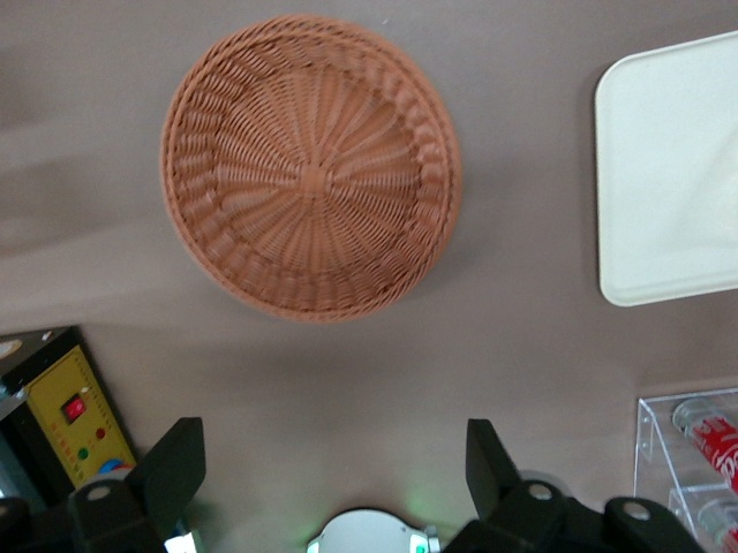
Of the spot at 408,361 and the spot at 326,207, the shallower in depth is the spot at 326,207.
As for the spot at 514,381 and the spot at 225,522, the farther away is the spot at 225,522.
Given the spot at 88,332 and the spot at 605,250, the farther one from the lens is the spot at 88,332.
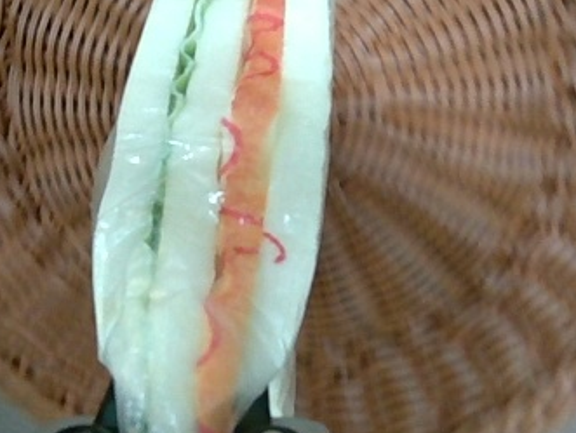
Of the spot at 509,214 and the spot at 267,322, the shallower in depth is the spot at 267,322.
